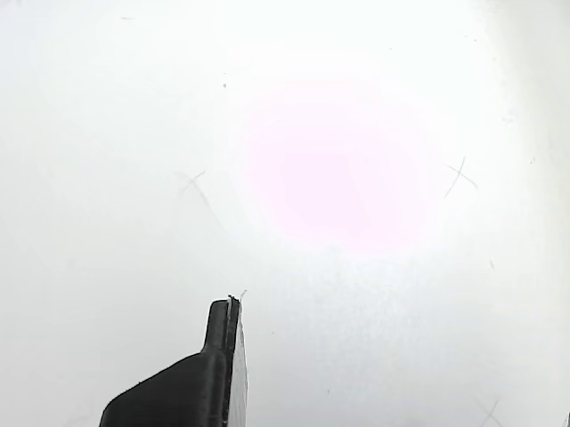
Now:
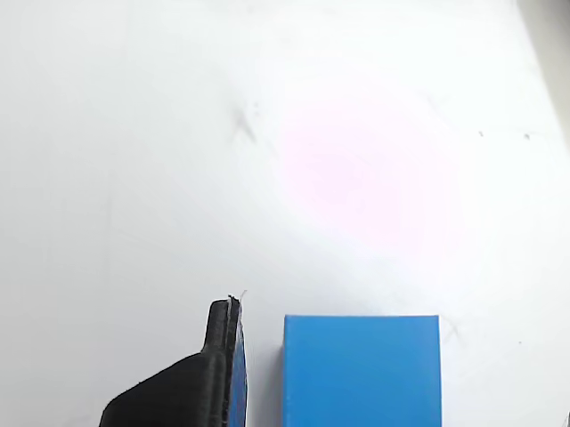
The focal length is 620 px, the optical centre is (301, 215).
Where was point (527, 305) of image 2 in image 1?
out of view
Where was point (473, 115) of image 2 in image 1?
out of view
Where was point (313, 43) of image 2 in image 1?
out of view
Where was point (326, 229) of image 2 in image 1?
out of view
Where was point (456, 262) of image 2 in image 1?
out of view
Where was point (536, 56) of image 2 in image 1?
out of view
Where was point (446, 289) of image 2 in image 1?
out of view
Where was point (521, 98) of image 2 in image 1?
out of view
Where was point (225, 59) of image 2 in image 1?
out of view
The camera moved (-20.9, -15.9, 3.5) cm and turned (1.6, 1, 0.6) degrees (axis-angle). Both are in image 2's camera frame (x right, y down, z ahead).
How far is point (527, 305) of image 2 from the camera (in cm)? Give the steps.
In image 1: out of view, so can't triangulate
Estimated depth ≈ 27.8 cm
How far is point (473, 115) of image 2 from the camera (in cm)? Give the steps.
In image 1: out of view, so can't triangulate
Estimated depth ≈ 32.1 cm
